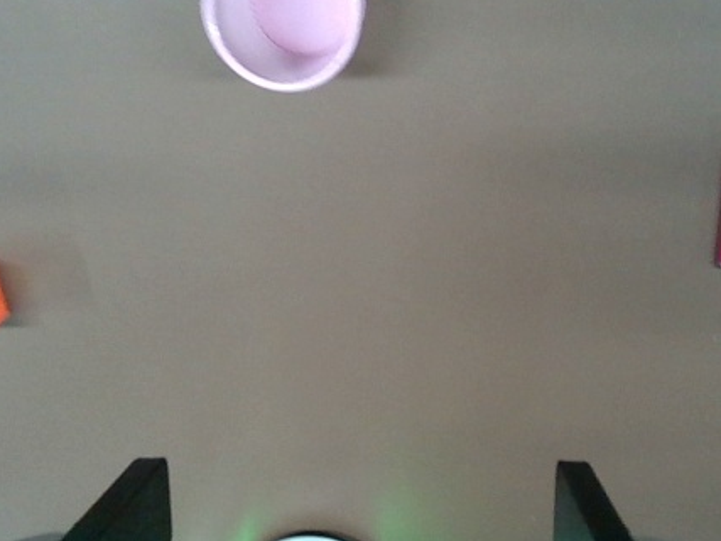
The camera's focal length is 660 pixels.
Now determine: the spot at x=71, y=474 or the spot at x=157, y=516, which is farther from the camera?
(A) the spot at x=71, y=474 (B) the spot at x=157, y=516
-> A
the depth at the spot at x=394, y=437?
(A) 313 mm (B) 446 mm (C) 908 mm (D) 636 mm
-> D
Identify whichever of the spot at x=227, y=218 and the spot at x=341, y=447 lies farther from the camera.
(A) the spot at x=227, y=218 (B) the spot at x=341, y=447
-> B
is the spot at x=215, y=190 more distant from the lens than the spot at x=129, y=372
(A) Yes (B) No
-> B
Now find how far the spot at x=341, y=447 is from the spot at x=215, y=190.
(A) 933 mm (B) 154 mm (C) 512 mm (D) 281 mm
-> D
